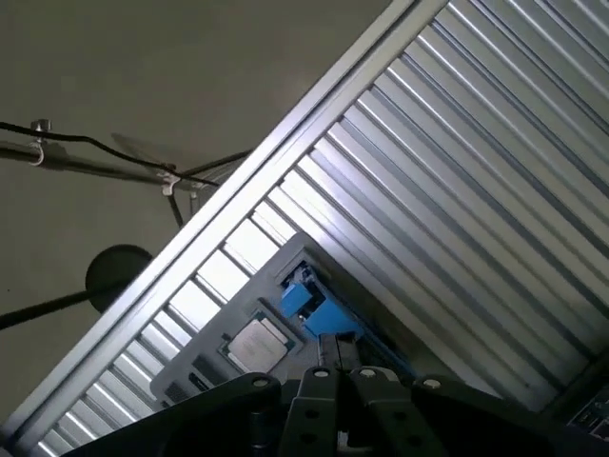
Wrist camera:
Question: Edge to edge, how wide is the chip? Tell me briefly.
Answer: For the chip, the width is 4.5 centimeters.

